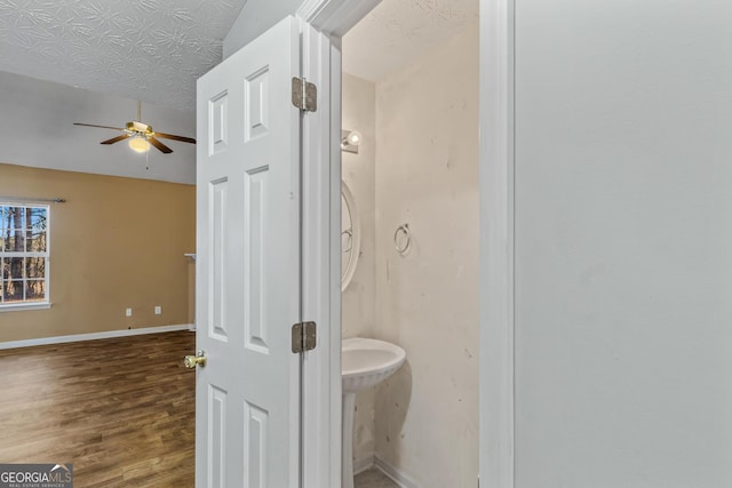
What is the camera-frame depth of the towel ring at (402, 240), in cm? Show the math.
Opposite edges: (402, 224), (401, 254)
Actual span across the line of sight ≈ 18.5 cm
Span in pixels = √((402 - 401)² + (254 - 224)²) = 30 px
Focal length ≈ 360 px
Distance = focal length × actual span / span in pixels = 360 × 18.5 / 30 = 222.0 cm
